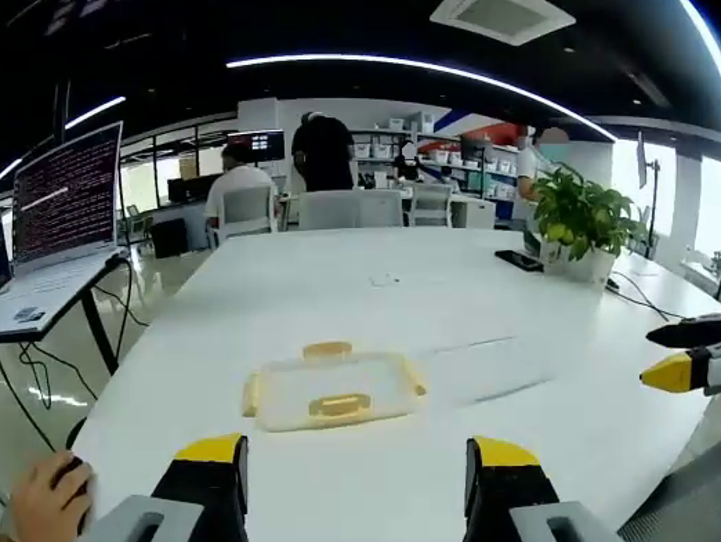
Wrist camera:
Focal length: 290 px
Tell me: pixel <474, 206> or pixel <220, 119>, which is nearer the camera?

pixel <474, 206>

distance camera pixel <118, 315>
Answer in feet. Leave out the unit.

6.9

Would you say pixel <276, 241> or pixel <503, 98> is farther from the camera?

pixel <503, 98>

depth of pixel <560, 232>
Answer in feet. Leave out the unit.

2.1

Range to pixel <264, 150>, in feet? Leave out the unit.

9.9

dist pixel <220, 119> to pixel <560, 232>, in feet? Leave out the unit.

19.7

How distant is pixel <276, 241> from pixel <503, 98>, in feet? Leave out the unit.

20.1

